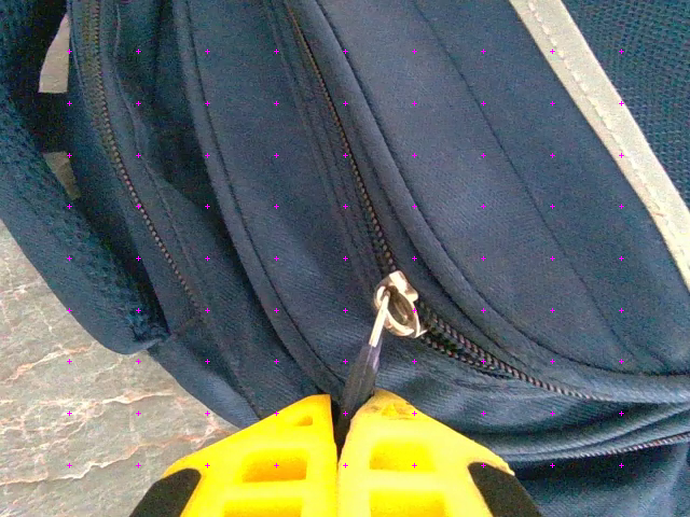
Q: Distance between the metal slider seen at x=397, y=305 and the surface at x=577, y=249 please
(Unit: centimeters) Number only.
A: 3.9
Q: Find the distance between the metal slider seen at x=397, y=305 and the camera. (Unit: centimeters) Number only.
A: 8.7
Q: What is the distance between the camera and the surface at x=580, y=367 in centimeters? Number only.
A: 8.1
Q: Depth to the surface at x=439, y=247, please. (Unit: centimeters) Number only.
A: 8.2
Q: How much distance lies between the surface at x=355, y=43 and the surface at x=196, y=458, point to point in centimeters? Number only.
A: 8.6
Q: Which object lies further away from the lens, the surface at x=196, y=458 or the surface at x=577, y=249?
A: surface at x=577, y=249
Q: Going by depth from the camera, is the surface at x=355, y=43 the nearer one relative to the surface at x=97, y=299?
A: Yes.
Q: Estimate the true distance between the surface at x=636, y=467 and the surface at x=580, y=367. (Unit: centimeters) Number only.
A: 9.0
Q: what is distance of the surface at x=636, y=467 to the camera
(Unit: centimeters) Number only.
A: 13.9
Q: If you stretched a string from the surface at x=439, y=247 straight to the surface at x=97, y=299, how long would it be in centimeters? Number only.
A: 10.9
